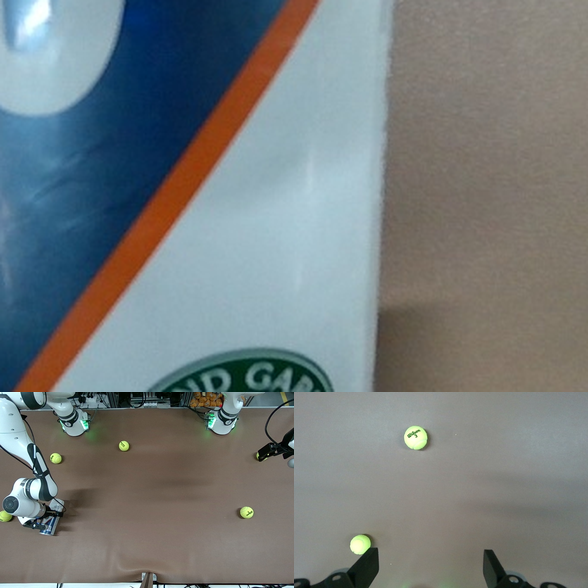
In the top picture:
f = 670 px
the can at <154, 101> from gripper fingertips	109 mm.
